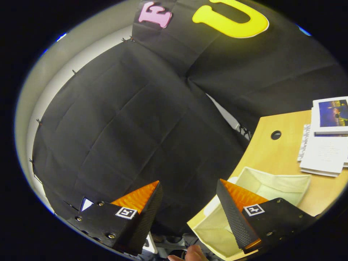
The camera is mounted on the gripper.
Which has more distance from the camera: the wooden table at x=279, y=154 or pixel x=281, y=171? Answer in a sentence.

The wooden table at x=279, y=154 is further away.

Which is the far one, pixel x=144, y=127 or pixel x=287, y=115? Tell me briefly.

Looks like pixel x=144, y=127.

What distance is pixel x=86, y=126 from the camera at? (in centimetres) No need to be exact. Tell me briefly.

Depth: 72 cm.

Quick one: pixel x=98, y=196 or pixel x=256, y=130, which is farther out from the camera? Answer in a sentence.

The farther one is pixel x=98, y=196.

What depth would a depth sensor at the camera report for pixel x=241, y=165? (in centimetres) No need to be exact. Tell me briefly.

Close to 47 cm.

